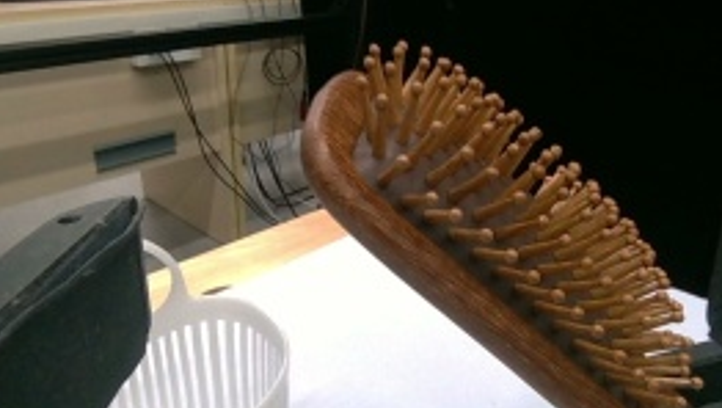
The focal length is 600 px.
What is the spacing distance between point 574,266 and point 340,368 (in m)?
0.27

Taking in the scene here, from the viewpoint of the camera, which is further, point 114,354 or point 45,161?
point 45,161

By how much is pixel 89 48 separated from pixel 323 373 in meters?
0.87

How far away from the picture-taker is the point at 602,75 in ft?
4.00

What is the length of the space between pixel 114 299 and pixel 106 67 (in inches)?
55.82

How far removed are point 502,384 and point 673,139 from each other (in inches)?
37.88

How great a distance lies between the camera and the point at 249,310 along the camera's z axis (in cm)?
28.8

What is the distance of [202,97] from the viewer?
1.54m

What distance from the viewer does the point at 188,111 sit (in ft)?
5.02

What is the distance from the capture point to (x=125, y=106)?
4.642 feet

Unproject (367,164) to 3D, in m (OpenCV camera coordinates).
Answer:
(0.002, -0.009, 0.135)

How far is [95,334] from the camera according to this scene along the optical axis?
77 millimetres

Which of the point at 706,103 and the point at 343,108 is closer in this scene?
the point at 343,108

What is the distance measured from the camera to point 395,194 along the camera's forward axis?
0.13 meters

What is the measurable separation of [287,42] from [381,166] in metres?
1.60

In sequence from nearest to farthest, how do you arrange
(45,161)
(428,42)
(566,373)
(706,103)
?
(566,373) → (706,103) → (45,161) → (428,42)

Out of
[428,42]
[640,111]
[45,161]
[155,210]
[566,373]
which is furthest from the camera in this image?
[155,210]

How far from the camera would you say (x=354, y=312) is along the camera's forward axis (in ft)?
1.48

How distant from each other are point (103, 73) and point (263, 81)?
1.456 feet

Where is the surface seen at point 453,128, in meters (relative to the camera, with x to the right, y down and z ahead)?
(0.022, -0.018, 0.142)

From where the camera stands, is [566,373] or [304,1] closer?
[566,373]

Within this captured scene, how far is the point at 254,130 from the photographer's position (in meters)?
1.70

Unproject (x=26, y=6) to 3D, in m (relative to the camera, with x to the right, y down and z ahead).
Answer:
(-0.733, -0.432, 1.287)
